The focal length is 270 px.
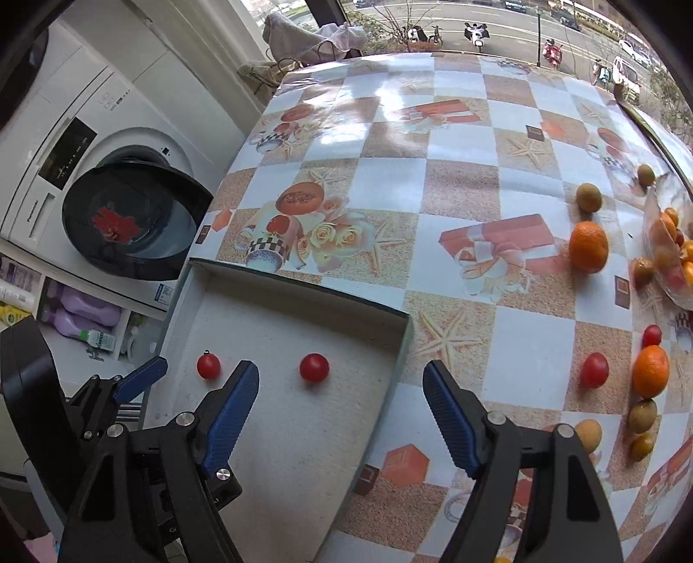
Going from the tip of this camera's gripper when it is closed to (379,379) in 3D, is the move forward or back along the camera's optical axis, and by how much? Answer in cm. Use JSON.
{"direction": "forward", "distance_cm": 4.0}

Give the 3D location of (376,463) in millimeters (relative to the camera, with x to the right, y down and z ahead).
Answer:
(25, 113, 153)

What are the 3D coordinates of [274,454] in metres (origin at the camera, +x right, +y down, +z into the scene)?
(-0.050, 0.121, 0.172)

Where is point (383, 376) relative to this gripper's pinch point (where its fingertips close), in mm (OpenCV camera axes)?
(27, 17, 39)

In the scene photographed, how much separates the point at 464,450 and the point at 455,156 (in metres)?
0.23

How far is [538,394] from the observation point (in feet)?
0.42

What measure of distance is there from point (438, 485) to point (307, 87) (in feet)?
1.65

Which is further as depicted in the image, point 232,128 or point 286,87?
point 232,128

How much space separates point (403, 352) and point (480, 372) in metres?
0.06

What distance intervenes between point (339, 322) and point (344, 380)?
0.135 ft

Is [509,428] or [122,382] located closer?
[509,428]

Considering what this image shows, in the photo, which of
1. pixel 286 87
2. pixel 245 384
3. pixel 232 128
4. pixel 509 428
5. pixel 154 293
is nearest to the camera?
pixel 509 428

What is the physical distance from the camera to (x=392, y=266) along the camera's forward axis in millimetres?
192

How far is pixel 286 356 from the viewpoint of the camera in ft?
0.64

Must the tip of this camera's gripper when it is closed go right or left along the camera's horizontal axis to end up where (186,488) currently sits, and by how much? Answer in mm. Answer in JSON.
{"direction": "left", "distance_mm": 40}

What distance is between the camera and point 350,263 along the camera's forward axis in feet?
0.67

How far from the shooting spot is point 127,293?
69.4 centimetres

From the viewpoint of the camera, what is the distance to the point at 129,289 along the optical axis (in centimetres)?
69.2

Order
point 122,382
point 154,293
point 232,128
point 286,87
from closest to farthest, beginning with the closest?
point 122,382, point 286,87, point 154,293, point 232,128

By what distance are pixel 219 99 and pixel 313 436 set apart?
3.590 feet

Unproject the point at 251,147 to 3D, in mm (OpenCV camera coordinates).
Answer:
(-123, -207, 314)

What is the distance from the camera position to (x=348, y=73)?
0.977 feet

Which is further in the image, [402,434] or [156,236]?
[156,236]

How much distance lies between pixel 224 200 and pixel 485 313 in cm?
30.3

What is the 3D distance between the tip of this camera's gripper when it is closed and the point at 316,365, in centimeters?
4.4

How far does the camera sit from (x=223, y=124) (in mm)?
932

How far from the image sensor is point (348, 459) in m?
0.16
